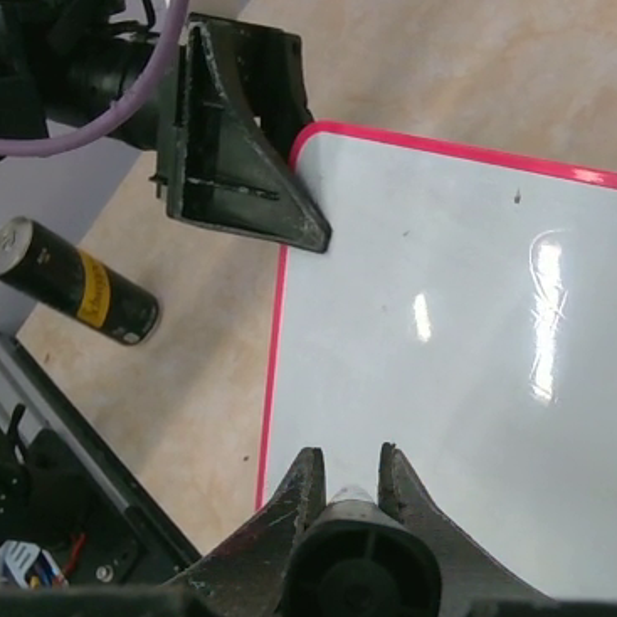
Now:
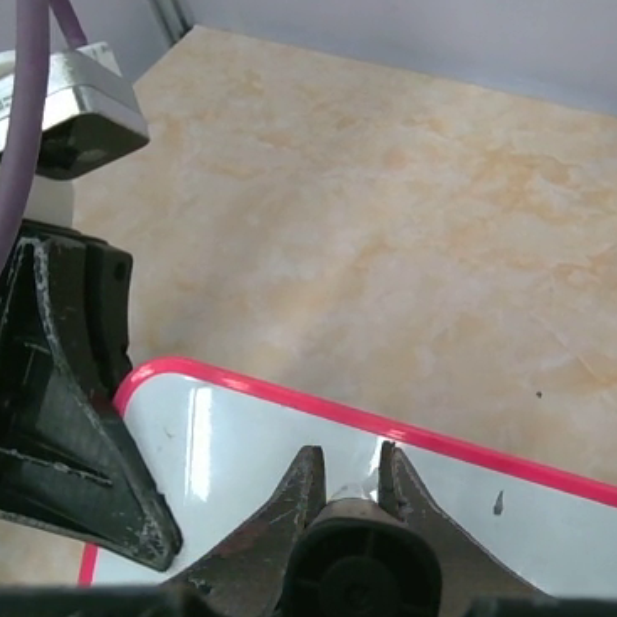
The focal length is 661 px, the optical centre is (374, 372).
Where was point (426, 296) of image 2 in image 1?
[568, 76]
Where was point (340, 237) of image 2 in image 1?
[491, 30]
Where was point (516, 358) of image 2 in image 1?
out of view
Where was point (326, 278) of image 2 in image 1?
[476, 71]
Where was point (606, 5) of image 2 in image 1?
out of view
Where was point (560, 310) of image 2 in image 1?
out of view
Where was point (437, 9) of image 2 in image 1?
out of view
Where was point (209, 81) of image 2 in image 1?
out of view
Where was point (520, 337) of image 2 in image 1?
out of view
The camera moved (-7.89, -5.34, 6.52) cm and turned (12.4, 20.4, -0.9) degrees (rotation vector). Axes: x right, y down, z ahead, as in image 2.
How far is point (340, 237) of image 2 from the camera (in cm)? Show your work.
In image 1: (491, 30)
Lens distortion: small
Corrected for the turn = (491, 30) rotated by (-12.4, -20.4, 0.9) degrees = (256, 196)
Shift in x = 256 - 340 = -84 px
Pixels from centre = 256 - 374 = -118 px
Depth = (focal length × move right - pixels from centre × move ahead) / shift = (661 × (-7.89) - (-118) × 6.52) / (-84) = (-5215.29 - (-769.36)) / (-84) = -4445.93 / (-84) = 52.9 cm
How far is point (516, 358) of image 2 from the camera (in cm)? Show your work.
In image 1: out of view, so can't triangulate
Estimated depth ≈ 45.4 cm
